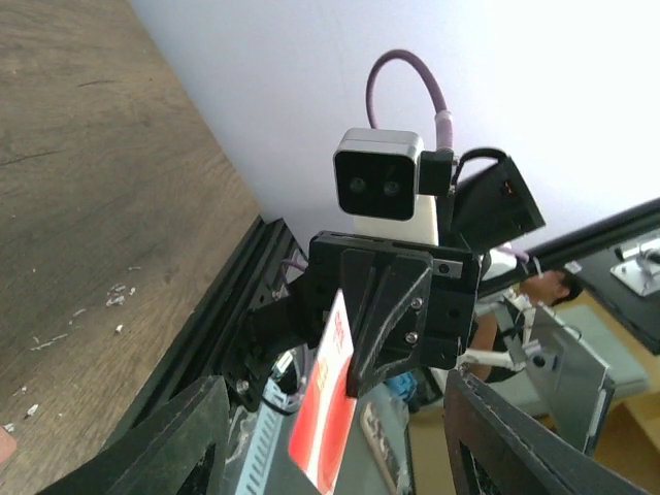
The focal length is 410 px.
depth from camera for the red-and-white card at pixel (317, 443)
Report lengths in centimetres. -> Depth: 12.5cm.
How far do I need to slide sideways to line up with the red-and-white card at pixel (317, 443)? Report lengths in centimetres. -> Approximately 0.6cm left.
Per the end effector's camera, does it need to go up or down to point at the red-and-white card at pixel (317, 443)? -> Down.
